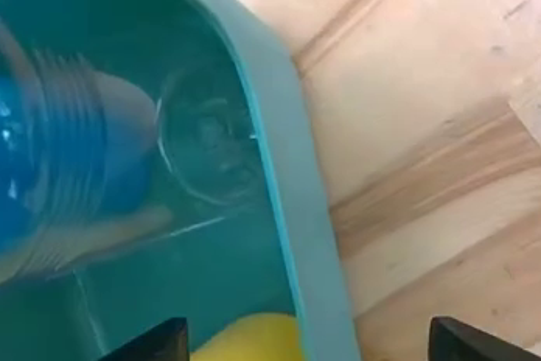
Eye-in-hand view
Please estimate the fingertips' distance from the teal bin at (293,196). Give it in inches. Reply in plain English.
The gap is 1.7 inches.
